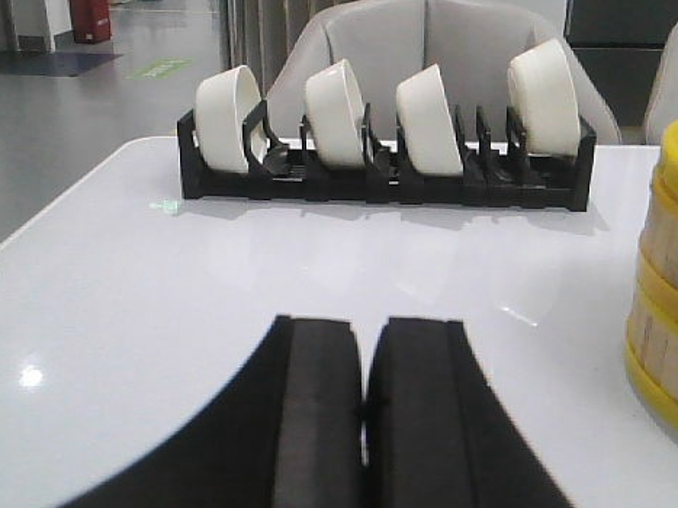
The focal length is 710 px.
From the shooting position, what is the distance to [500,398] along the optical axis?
16.65 inches

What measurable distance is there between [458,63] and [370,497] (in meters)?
0.975

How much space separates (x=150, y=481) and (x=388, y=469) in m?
0.026

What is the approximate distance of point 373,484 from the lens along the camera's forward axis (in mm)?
81

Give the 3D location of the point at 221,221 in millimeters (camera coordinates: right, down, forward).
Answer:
(-109, -31, 666)

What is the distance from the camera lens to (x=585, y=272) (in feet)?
1.865

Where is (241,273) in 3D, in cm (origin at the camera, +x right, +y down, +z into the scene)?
(-7.7, 1.5, 57.0)

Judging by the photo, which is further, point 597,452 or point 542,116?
point 542,116

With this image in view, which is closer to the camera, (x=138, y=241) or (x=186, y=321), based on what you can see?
(x=186, y=321)

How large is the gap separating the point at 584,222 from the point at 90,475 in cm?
47.6

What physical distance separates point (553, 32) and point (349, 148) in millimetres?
454

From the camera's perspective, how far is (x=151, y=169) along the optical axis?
0.797 metres

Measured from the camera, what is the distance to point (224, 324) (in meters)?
0.500

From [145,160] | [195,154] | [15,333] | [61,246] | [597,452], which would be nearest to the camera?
[597,452]

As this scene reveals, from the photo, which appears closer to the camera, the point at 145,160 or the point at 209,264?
the point at 209,264

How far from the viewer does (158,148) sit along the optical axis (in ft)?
2.860

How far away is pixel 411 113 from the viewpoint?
2.163 ft

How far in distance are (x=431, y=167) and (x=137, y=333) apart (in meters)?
0.324

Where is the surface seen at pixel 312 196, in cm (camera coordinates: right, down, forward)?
(-2.6, -5.7, 70.1)

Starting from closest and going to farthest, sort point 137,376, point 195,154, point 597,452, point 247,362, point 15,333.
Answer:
point 247,362
point 597,452
point 137,376
point 15,333
point 195,154

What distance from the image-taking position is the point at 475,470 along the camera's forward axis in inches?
3.20

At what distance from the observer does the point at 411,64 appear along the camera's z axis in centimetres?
100.8

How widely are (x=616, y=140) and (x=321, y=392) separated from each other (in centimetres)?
88.5
